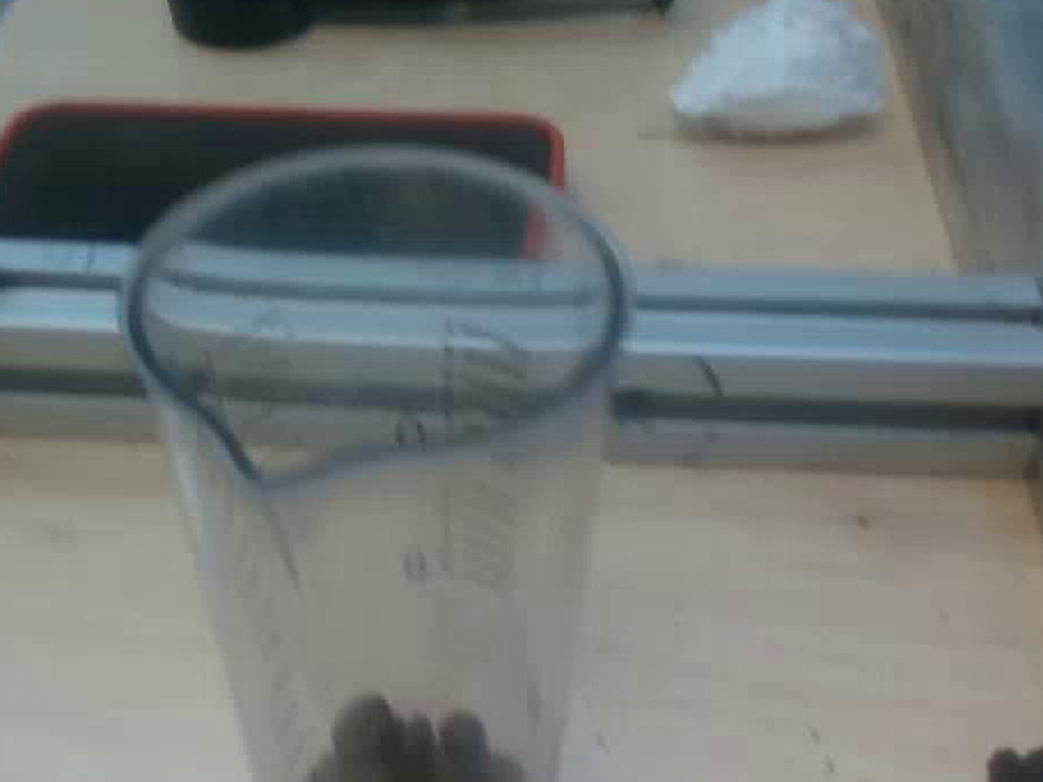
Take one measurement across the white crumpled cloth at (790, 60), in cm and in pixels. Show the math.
Physical span ≈ 5.1 cm
Opposite edges: (689, 64), (884, 57)
Span in the image = √((884 − 689)² + (64 − 57)²) = 195 px
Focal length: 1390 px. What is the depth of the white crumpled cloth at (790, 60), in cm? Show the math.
Distance = focal length × physical span / span in the image = 1390 × 5.1 / 195 = 36.4 cm
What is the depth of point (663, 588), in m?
0.267
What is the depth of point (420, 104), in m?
0.397
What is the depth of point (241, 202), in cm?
16.6
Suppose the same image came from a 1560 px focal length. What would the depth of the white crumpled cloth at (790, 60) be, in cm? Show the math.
Distance = focal length × physical span / span in the image = 1560 × 5.1 / 195 = 40.8 cm
